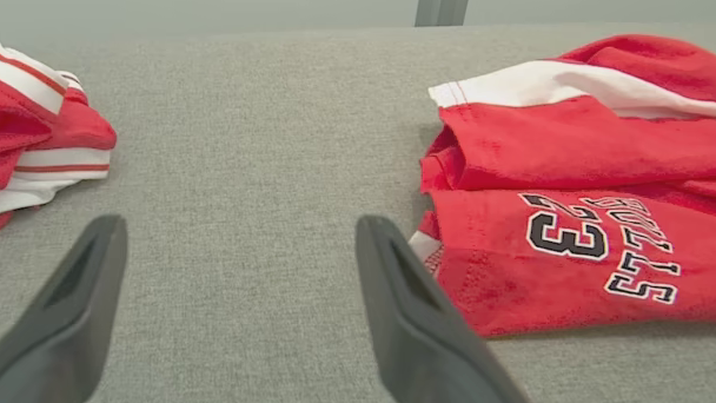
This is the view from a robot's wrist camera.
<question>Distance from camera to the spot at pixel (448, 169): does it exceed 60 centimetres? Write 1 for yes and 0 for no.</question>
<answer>0</answer>
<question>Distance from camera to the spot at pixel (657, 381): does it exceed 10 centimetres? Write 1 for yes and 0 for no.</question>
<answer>1</answer>
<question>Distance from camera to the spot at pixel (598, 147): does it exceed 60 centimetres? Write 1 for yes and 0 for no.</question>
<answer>0</answer>
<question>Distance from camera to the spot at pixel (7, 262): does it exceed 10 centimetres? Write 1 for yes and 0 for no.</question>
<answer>1</answer>
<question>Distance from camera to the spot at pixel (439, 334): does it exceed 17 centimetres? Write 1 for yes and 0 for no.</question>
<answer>0</answer>
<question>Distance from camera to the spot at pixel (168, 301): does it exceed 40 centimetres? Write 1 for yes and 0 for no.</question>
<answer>0</answer>
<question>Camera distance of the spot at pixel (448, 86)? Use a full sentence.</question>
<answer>From the lens, the spot at pixel (448, 86) is about 33.8 centimetres away.</answer>
